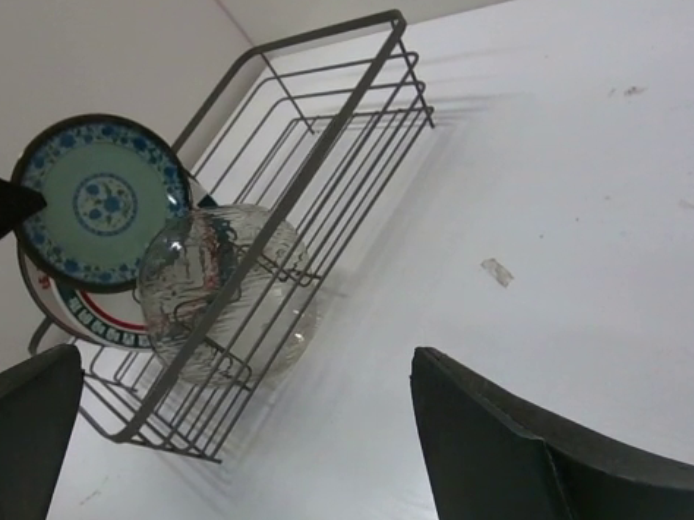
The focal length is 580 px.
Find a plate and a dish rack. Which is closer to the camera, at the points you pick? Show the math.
Plate: pixel (112, 182), depth ≈ 49.3 cm
Dish rack: pixel (314, 170), depth ≈ 42.2 cm
Depths: 42.2 < 49.3
Closer: dish rack
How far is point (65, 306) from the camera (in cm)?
53.0
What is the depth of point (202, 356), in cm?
44.8
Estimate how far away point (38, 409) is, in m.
0.121
